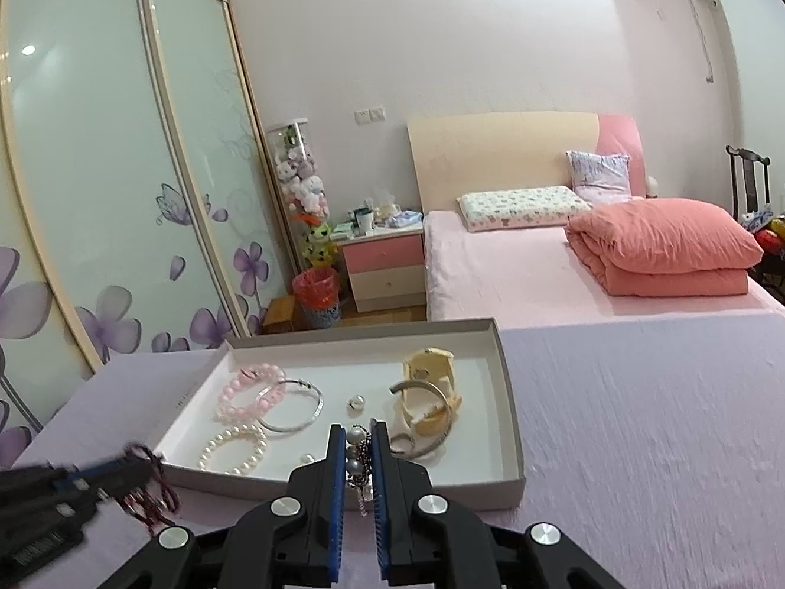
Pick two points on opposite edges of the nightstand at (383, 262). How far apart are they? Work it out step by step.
Actual size ≈ 45.9 cm
Edge pixels: (379, 229), (389, 309)
Apparent size = √((389 - 379)² + (309 - 229)²) = 81 px
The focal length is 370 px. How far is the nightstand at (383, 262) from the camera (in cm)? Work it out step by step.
Distance from the camera = focal length × actual size / apparent size = 370 × 45.9 / 81 = 209.7 cm
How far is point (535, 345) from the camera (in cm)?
36.2
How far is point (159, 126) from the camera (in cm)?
114.6
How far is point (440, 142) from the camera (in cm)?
179.7
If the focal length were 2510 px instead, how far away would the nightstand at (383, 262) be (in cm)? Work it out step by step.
Distance from the camera = focal length × actual size / apparent size = 2510 × 45.9 / 81 = 1422.3 cm
